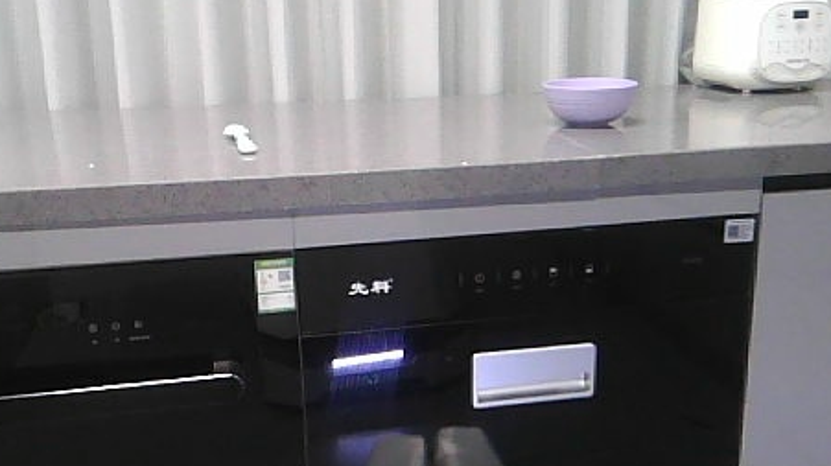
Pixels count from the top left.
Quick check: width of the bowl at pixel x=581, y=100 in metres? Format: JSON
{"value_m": 0.07}

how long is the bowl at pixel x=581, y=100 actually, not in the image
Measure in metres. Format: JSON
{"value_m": 0.12}

